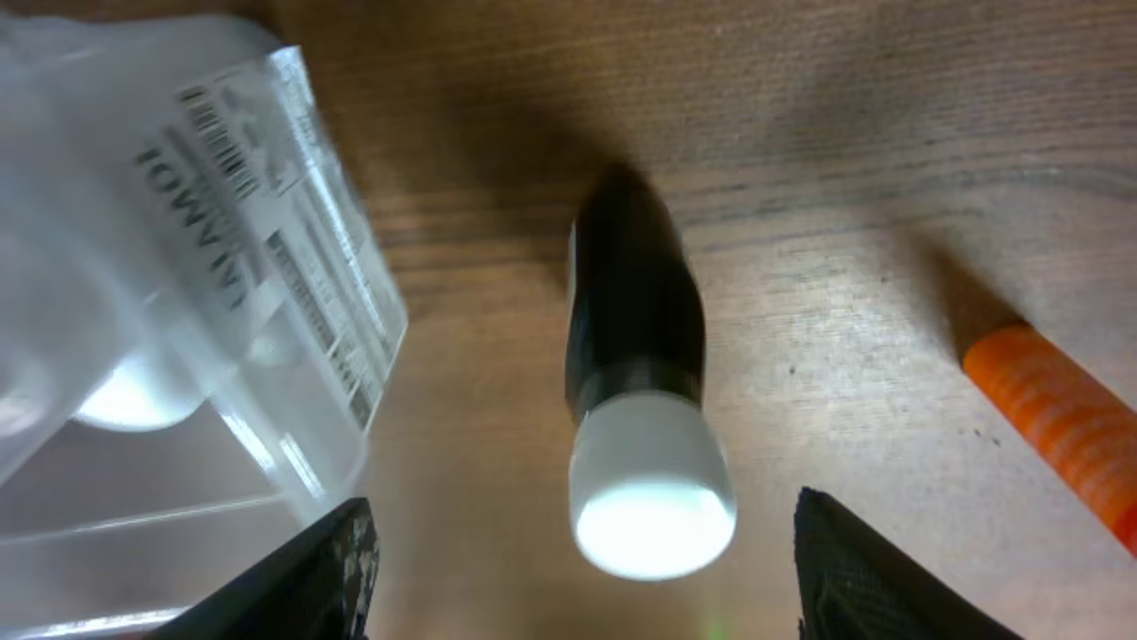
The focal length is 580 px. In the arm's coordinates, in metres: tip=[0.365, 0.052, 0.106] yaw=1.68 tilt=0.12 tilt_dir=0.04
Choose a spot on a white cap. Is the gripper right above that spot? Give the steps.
White cap: pixel (652, 507)
Where the gripper would land: (563, 466)
Gap right in the picture ≈ 0.015 m
Gap up in the picture ≈ 0.000 m
Picture right, in the arm's axes = (cos(yaw), sin(yaw)) = (cos(1.68), sin(1.68)) = (-0.109, 0.994)
Picture up, in the arm's axes = (-sin(yaw), cos(yaw)) = (-0.994, -0.109)
Move = gap right × picture right + gap up × picture up = 0.015 × (-0.109, 0.994) + 0.000 × (-0.994, -0.109) = (-0.002, 0.015) m
New position = tip + move = (0.365, 0.052) + (-0.002, 0.015) = (0.363, 0.067) m
Distance to move = √((-0.002)² + 0.015²) = 0.015 m
Lined up (within 0.02 m)? 0.015 < 0.02, so yes
